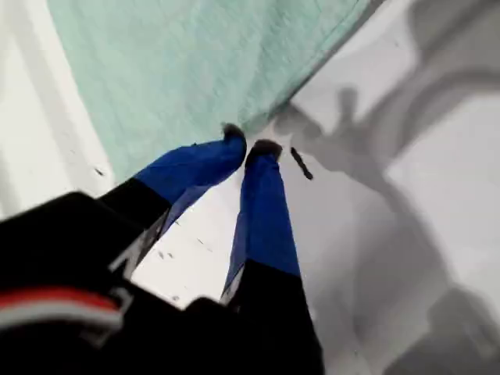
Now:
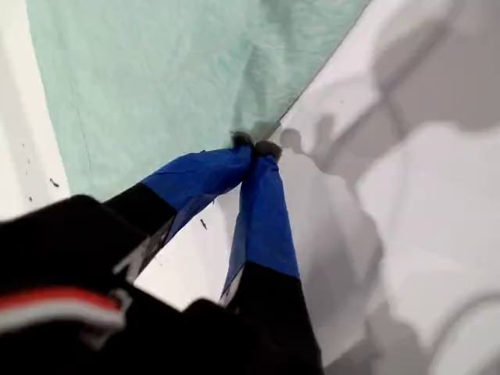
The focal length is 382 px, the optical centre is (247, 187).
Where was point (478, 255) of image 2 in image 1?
out of view
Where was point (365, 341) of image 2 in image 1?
[439, 328]
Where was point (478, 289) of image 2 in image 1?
out of view
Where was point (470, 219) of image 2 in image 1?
out of view
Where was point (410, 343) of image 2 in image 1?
[497, 330]
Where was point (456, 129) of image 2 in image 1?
out of view
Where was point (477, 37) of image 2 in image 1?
out of view
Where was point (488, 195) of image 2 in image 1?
out of view
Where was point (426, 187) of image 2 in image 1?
out of view
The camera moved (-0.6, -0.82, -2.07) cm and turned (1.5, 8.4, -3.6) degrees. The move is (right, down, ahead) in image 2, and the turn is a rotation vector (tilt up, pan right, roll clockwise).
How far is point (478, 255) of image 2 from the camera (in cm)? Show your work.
In image 1: out of view, so can't triangulate
Depth by eye: about 15.8 cm
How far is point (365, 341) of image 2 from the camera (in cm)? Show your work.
In image 1: (439, 328)
Lens distortion: small
With the camera's turn undone = (439, 328) rotated by (-1.5, -8.4, 3.6) degrees = (366, 340)
Parallax in x = 366 - 365 = 1 px, too small to triangulate
Depth by eye: about 18.6 cm
